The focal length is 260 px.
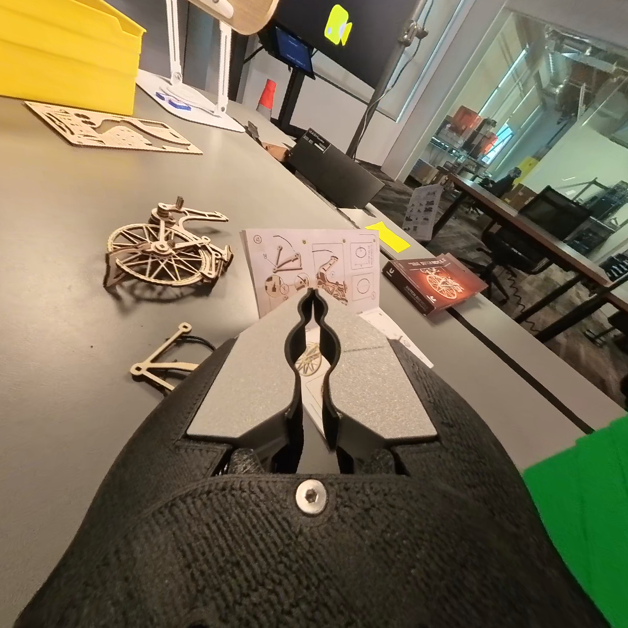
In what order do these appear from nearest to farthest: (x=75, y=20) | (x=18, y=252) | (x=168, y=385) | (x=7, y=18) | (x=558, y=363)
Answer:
(x=168, y=385) → (x=18, y=252) → (x=7, y=18) → (x=75, y=20) → (x=558, y=363)

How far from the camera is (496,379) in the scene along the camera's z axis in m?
0.32

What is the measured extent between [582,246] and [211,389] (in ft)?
20.44

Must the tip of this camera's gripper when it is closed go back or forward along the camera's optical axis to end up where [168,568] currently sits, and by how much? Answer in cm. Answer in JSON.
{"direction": "back", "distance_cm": 11.2}

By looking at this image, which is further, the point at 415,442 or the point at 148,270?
the point at 148,270

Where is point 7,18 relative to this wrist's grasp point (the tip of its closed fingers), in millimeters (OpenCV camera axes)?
(-289, -266, 96)

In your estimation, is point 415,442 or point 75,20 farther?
point 75,20

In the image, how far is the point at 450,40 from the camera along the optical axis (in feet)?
12.76

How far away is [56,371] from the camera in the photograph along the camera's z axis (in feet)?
0.45

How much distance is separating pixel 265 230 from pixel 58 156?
234mm

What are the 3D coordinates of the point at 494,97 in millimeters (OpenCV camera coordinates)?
(3408, -4082, 4978)

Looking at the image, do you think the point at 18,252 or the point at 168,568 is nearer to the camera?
the point at 168,568

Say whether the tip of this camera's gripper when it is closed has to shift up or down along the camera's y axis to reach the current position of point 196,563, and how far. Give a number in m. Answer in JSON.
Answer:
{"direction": "down", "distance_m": 0.053}

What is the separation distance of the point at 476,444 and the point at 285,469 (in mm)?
119

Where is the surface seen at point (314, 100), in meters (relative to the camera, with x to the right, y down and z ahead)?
(0.006, -2.585, 3.187)

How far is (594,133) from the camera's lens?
4.12 meters

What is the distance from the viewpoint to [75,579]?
0.04m

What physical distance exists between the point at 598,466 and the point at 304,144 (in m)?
0.71

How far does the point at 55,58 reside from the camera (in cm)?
28.9

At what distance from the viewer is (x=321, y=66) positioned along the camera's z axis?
2901mm

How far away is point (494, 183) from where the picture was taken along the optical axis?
487.6 centimetres

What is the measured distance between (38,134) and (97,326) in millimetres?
260

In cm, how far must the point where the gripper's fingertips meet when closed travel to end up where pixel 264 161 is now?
45.4

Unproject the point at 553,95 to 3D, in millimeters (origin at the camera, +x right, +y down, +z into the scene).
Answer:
(4153, -3784, 4567)

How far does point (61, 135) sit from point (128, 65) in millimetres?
150

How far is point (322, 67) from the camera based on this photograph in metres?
2.92

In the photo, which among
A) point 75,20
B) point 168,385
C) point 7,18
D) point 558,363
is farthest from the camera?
point 558,363
